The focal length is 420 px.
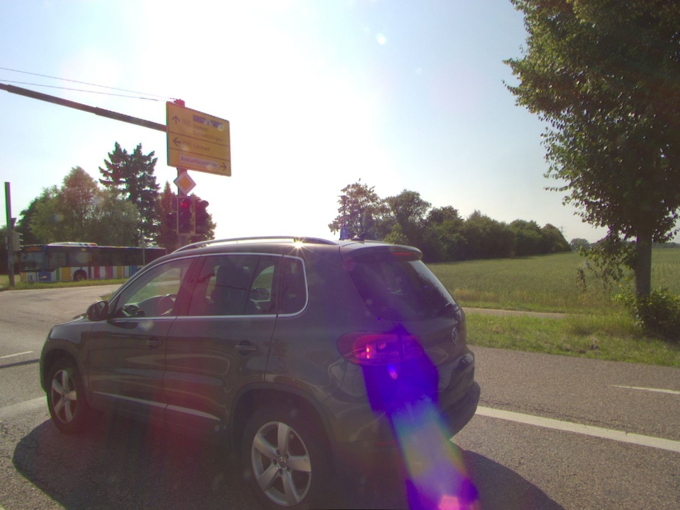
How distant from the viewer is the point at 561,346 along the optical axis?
23.8 ft

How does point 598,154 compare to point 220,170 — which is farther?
point 220,170

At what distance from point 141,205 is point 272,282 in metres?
64.7

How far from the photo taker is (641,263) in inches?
316

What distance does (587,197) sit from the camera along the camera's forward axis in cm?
869

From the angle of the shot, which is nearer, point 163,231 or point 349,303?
point 349,303

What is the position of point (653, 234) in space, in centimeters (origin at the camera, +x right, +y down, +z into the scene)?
(601, -37, 781)

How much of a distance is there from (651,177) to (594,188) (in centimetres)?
128

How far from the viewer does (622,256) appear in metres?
8.12

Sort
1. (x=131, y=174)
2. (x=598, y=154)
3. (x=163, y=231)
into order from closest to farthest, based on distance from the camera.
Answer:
(x=598, y=154) < (x=163, y=231) < (x=131, y=174)

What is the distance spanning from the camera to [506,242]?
60.8 meters

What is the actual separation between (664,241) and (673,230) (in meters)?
0.25

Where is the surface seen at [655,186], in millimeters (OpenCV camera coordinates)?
(5635, -1168, 7273)

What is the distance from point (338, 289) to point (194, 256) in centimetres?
134

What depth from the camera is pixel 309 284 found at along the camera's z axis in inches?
100

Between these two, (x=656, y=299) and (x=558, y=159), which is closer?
(x=656, y=299)

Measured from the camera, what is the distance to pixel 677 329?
25.0 ft

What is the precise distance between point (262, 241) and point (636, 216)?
7.79 m

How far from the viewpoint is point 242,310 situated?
2789 mm

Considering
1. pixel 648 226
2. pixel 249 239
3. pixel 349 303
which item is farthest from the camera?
pixel 648 226

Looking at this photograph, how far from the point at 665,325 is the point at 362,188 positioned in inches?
2590

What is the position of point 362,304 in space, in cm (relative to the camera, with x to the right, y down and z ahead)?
(13, 27, 238)

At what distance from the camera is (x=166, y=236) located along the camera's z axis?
2284 inches
